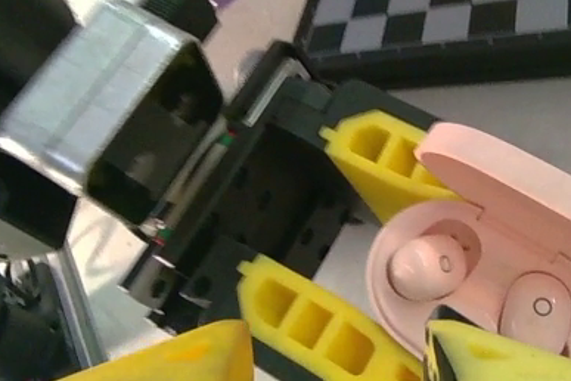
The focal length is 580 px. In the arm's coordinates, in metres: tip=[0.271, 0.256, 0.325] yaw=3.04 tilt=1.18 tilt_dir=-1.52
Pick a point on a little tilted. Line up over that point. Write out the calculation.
Little tilted: pixel (422, 265)
Going straight down, the gripper lands: below the picture
Gap right in the picture ≈ 0.007 m
Gap up in the picture ≈ 0.032 m
Picture right, in the arm's axes = (cos(yaw), sin(yaw)) = (cos(3.04), sin(3.04)) = (-0.995, 0.101)
Picture up, in the arm's axes = (-sin(yaw), cos(yaw)) = (-0.101, -0.995)
Move = gap right × picture right + gap up × picture up = 0.007 × (-0.995, 0.101) + 0.032 × (-0.101, -0.995) = (-0.010, -0.031) m
Target = tip + move = (0.271, 0.256) + (-0.010, -0.031) = (0.261, 0.225) m
Distance to move = √((-0.010)² + (-0.031)²) = 0.033 m
Lined up before moving (within 0.02 m)? 0.033 ≥ 0.02, so no
